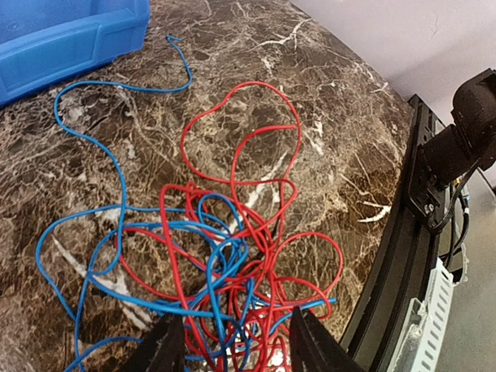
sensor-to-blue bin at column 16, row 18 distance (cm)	19.8
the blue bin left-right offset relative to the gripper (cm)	left 21.1
